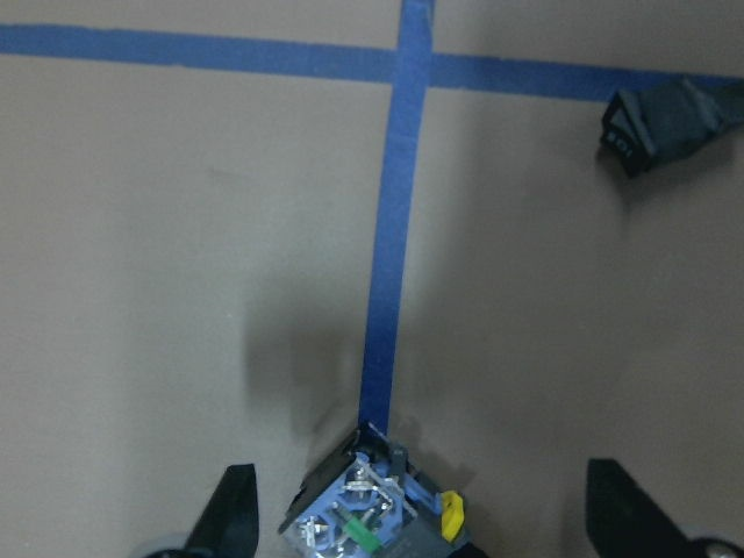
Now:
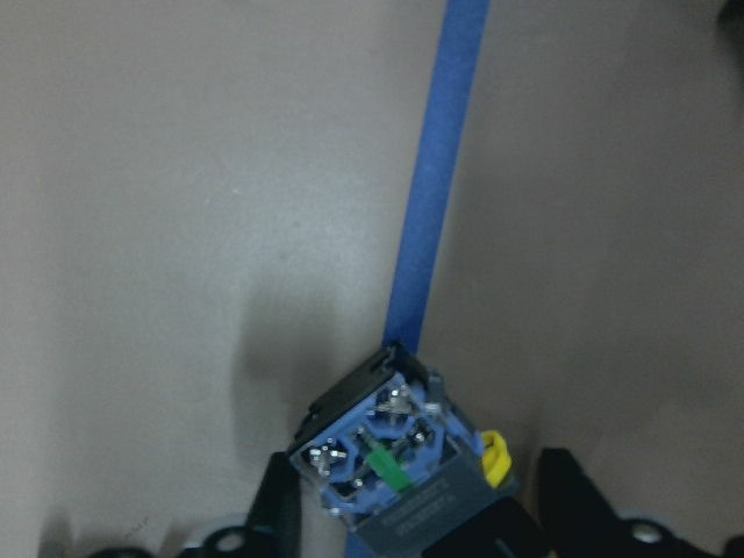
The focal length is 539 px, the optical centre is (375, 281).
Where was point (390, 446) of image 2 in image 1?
[361, 516]
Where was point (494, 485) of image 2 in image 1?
[450, 539]
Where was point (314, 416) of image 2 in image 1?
[302, 495]
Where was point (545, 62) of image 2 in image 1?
[464, 200]
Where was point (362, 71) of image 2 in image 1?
[322, 218]
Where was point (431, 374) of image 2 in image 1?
[396, 449]
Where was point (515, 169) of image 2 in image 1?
[450, 282]
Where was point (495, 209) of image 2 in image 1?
[438, 315]
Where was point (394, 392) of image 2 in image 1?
[359, 472]
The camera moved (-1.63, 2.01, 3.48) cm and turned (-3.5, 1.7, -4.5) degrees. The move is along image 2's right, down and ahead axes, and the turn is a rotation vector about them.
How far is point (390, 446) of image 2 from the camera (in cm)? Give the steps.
Same point in image 1: (361, 516)
Lens distortion: small
Corrected for the turn = (361, 516) rotated by (3.5, -1.7, 4.5) degrees = (329, 476)
Parallax in x = 329 - 390 = -61 px
Pixels from centre = 329 - 375 = -46 px
Depth = (focal length * move right - pixels from centre * move ahead) / parallax = (539 * (-1.63) - (-46) * 3.48) / (-61) = (-878.57 - (-160.08)) / (-61) = -718.49 / (-61) = 11.8 cm
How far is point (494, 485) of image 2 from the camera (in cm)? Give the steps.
Same point in image 1: (450, 539)
Lens distortion: small
Corrected for the turn = (450, 539) rotated by (3.5, -1.7, 4.5) degrees = (413, 503)
Parallax in x = 413 - 494 = -81 px
Pixels from centre = 413 - 375 = 38 px
Depth = (focal length * move right - pixels from centre * move ahead) / parallax = (539 * (-1.63) - 38 * 3.48) / (-81) = (-878.57 - 132.24) / (-81) = -1010.81 / (-81) = 12.5 cm
